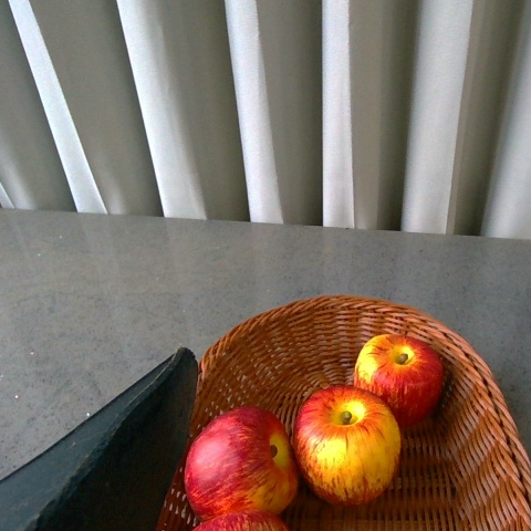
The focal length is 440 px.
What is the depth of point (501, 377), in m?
0.43
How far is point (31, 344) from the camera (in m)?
0.48
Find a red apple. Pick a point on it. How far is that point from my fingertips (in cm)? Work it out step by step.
Where the fingertips would meet: at (369, 365), depth ≈ 10.2 cm
Red apple: at (399, 367), depth ≈ 33.7 cm
Ahead = object depth − fingertip depth = 33.7 − 10.2 = 23.5 cm
Right of the fingertips ≈ 4.4 cm
Down from the fingertips ≈ 5.2 cm
Distance = √(ahead² + right² + down²) = √(23.5² + 4.4² + 5.2²) = 24.5 cm
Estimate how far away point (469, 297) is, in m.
0.55
